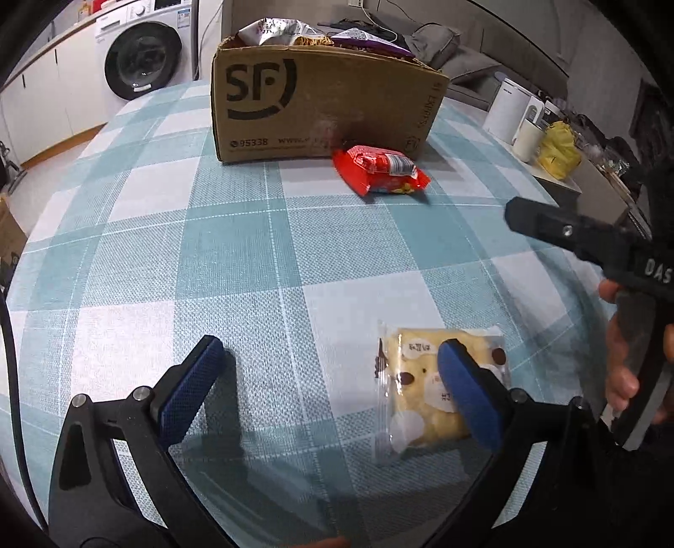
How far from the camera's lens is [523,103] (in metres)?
0.556

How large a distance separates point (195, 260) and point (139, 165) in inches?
6.63

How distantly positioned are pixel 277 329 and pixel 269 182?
0.434 ft

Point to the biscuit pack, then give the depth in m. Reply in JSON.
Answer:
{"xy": [421, 404], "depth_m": 0.096}

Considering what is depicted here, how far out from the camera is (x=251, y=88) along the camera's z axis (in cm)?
15.4

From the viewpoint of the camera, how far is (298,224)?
19.0 cm

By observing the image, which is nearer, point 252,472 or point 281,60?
point 252,472

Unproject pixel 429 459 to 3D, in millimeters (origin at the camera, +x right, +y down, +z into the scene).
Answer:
(54, 105, 103)

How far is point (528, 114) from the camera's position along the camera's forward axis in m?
0.569

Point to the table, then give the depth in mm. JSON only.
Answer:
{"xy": [236, 252], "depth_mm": 168}

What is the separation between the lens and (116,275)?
0.140 meters

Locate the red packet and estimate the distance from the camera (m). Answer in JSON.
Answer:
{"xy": [381, 168], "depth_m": 0.187}

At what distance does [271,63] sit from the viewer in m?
0.140

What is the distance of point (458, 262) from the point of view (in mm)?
194

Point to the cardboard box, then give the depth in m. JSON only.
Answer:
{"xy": [319, 105], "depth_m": 0.185}

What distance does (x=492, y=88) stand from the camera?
1.208 m

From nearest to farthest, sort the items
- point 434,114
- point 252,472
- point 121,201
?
point 252,472 < point 121,201 < point 434,114

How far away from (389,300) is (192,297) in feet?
0.407

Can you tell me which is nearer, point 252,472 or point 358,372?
point 252,472

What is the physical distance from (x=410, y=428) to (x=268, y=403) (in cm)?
7.0

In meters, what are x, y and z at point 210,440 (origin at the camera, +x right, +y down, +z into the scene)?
(-0.059, 0.087, 0.096)
